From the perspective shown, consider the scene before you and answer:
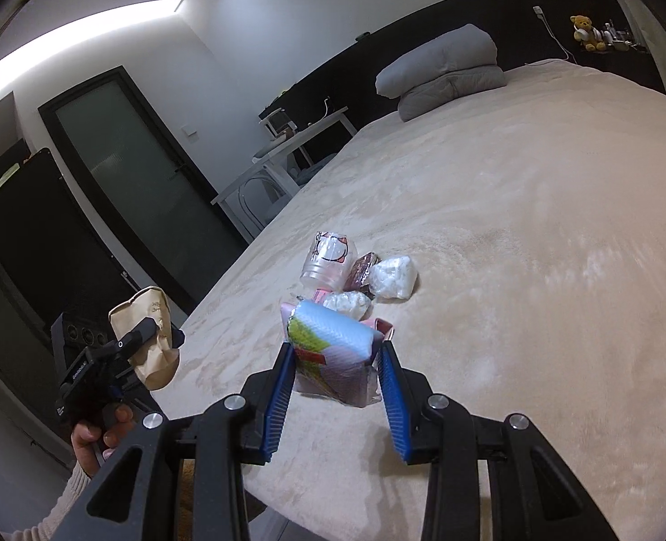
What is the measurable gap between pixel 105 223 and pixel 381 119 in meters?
1.759

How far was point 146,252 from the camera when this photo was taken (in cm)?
129.1

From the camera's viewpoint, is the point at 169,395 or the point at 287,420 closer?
the point at 287,420

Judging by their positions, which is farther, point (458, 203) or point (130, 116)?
point (130, 116)

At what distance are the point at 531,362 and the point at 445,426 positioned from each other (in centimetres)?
15.1

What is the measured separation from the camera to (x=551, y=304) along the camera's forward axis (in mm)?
175

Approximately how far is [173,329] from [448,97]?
4.688 feet

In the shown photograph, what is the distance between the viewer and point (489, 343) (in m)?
0.192

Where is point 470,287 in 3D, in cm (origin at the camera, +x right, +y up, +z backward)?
(13.3, -1.6, -24.7)

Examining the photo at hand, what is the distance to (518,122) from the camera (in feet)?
1.549

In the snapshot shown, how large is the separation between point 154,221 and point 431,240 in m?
1.557

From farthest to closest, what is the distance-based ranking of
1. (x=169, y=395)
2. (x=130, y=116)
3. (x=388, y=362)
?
(x=130, y=116)
(x=169, y=395)
(x=388, y=362)

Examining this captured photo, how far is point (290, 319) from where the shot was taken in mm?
120

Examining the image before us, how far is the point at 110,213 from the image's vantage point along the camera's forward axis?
1.134 m

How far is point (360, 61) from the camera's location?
1.484 m

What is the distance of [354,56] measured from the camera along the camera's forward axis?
1.474 metres

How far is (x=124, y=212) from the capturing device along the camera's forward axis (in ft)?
3.964

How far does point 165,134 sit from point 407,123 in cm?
147.8

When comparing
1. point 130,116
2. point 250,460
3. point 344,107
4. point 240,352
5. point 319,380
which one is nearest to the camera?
point 250,460

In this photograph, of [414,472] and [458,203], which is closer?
[414,472]

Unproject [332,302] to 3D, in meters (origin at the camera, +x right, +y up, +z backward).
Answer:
(0.000, -0.035, -0.305)

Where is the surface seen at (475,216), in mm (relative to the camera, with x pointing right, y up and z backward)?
(183, 72, -321)

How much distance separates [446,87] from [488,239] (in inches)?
48.00
